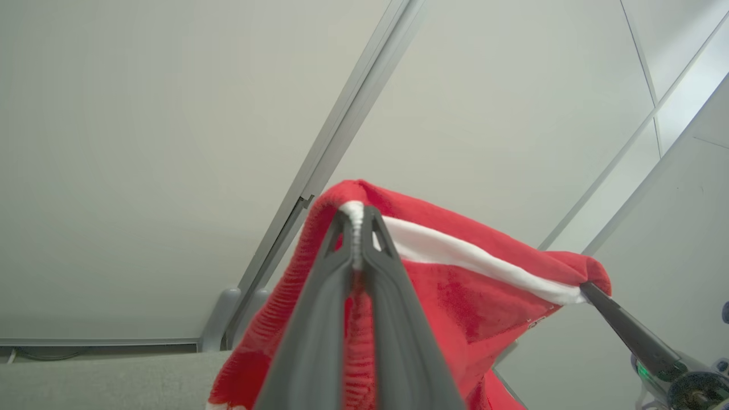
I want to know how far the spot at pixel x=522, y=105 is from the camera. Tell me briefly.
The camera sees the spot at pixel x=522, y=105 at a depth of 71.7 centimeters.

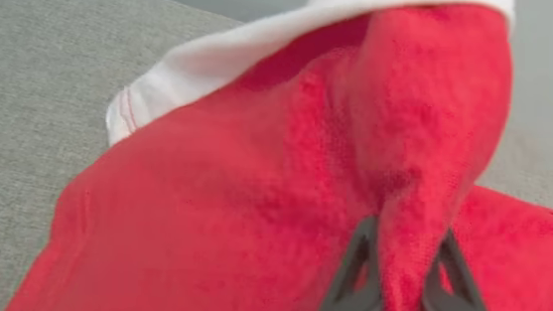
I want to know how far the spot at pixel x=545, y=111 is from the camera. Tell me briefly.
The camera sees the spot at pixel x=545, y=111 at a depth of 62.9 centimeters.

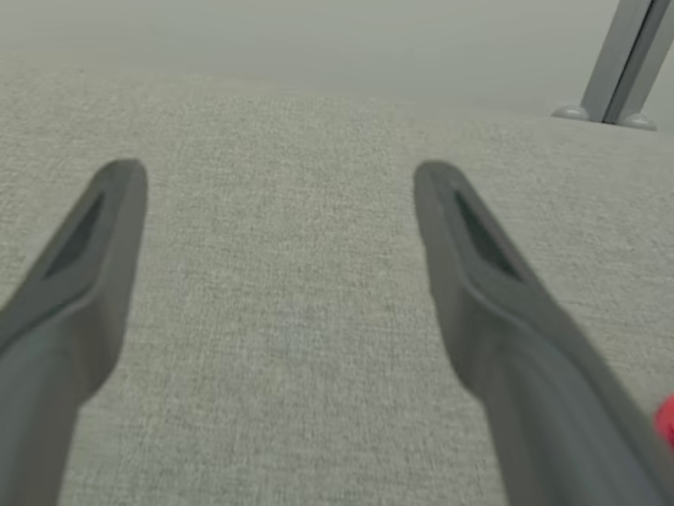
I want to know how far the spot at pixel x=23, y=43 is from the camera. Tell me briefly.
The camera sees the spot at pixel x=23, y=43 at a depth of 70.4 centimeters.

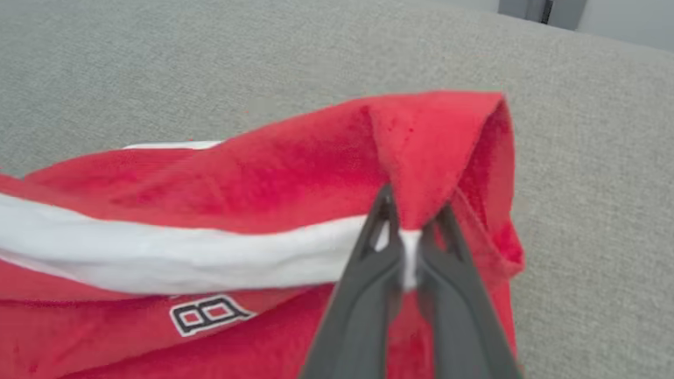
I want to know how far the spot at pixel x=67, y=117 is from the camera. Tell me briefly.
The camera sees the spot at pixel x=67, y=117 at a depth of 28.7 centimeters.

